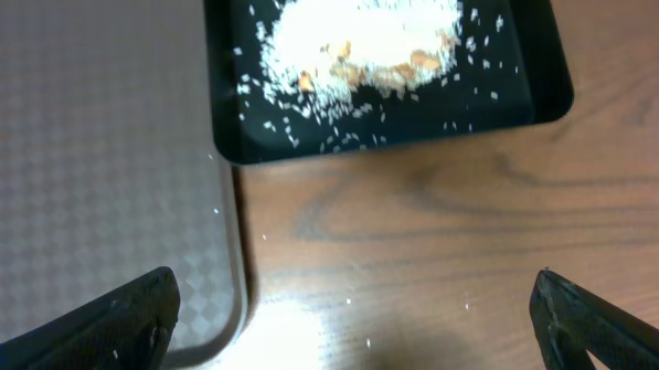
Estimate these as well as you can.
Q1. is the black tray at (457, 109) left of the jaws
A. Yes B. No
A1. B

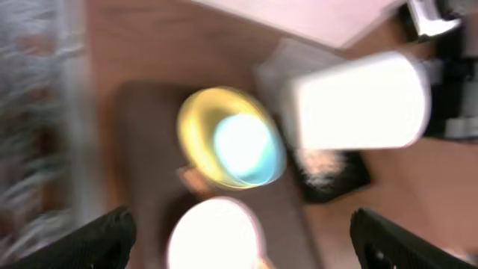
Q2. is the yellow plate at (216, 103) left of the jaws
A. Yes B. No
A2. A

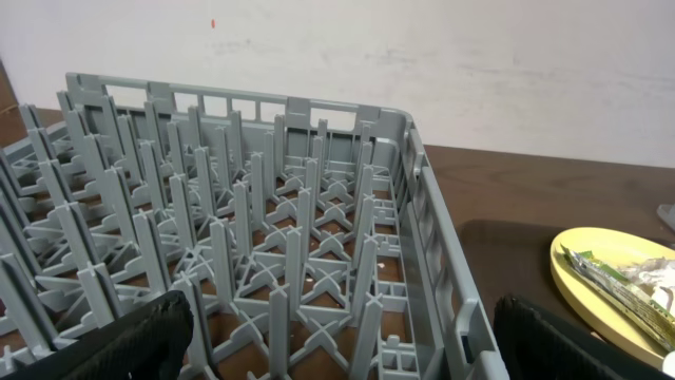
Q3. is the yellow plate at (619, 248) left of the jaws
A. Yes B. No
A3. B

